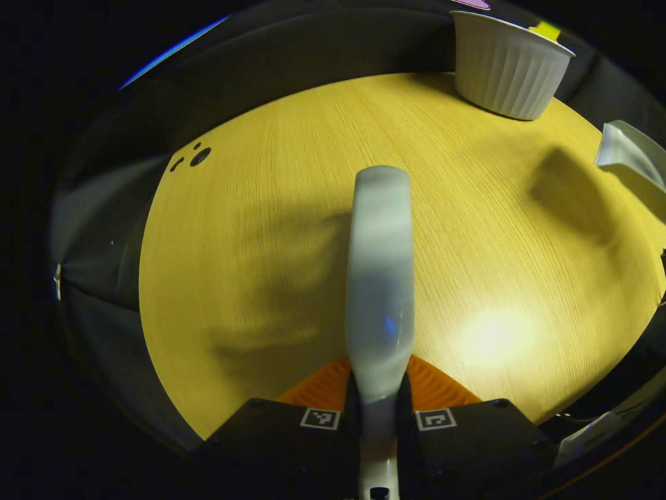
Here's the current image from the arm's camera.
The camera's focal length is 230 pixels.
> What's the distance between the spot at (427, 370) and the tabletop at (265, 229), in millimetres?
220 mm
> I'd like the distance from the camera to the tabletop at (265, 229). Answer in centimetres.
24.5 cm
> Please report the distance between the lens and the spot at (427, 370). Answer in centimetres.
10.1 cm
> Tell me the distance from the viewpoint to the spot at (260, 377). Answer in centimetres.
18.7 cm
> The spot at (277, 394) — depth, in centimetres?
17.5 cm
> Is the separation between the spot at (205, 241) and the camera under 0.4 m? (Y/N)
Y
